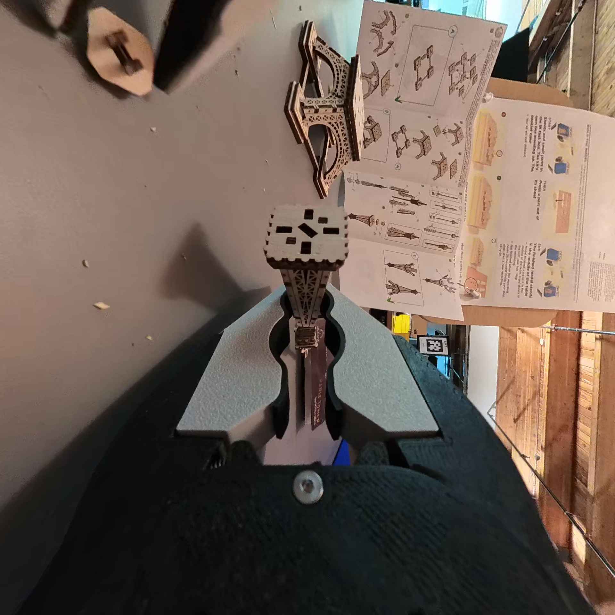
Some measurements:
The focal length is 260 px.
The 3D distance between the spot at (248, 81) and the spot at (519, 253) comes to 16.2 inches.
The 3D distance between the spot at (156, 367) and the spot at (200, 488) comes to 2.0 inches.
The 3D distance between the spot at (605, 184) and the spot at (227, 69) comes to 22.0 inches.
The estimated depth of the spot at (227, 69) from the camera is 4.4 inches.
